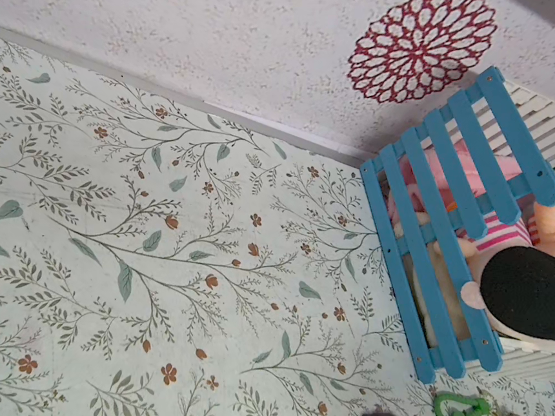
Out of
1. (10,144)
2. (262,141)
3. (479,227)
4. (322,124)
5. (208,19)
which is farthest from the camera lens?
(322,124)

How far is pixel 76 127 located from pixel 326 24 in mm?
329

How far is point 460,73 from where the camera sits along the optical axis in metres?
0.664

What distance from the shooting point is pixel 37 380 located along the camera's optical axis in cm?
32.5

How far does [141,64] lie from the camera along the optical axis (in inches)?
21.99

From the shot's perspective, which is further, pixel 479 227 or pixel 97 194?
pixel 479 227

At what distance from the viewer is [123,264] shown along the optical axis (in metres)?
0.418

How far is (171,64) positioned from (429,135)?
0.358m

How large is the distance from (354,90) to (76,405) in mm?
525

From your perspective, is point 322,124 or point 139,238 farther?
point 322,124

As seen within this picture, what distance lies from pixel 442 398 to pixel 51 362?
1.530 ft

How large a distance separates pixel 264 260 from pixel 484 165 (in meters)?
0.276

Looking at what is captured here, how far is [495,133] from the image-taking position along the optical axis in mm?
639

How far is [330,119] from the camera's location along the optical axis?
2.308 feet

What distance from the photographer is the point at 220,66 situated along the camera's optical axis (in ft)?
1.917

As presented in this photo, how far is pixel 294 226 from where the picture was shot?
0.586 meters

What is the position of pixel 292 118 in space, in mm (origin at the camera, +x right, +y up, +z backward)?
(15, 131, -687)

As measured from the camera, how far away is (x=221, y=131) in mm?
586

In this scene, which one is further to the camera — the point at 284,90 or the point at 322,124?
the point at 322,124

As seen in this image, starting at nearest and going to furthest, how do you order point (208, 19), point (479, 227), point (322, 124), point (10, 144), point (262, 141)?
point (10, 144)
point (208, 19)
point (479, 227)
point (262, 141)
point (322, 124)

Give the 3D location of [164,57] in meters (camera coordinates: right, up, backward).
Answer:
(-0.152, 0.190, -0.555)

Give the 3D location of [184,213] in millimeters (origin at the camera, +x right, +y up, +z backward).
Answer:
(-110, -5, -490)

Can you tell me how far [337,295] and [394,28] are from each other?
1.056 ft
